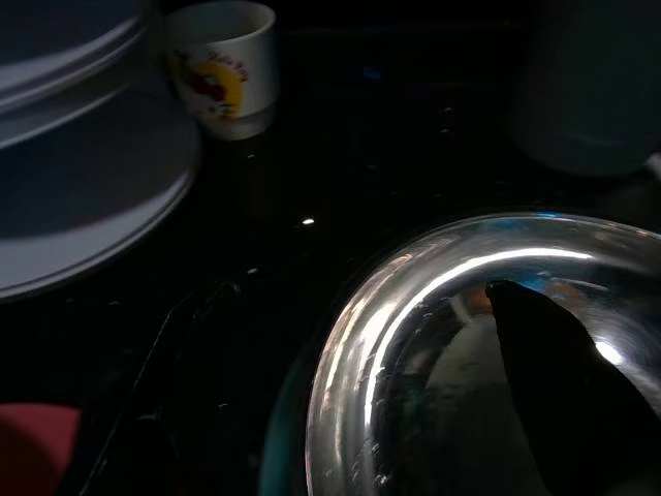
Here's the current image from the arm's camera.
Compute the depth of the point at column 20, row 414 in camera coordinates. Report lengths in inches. Roughly 7.3in.
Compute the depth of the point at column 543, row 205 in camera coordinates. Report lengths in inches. Roughly 11.5in.
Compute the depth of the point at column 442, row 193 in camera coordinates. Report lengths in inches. Roughly 12.0in.
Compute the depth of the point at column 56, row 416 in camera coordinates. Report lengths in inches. Roughly 7.3in.
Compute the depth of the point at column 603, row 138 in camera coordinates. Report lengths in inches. Roughly 11.7in.
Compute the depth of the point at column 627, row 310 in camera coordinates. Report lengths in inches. Roughly 6.6in.
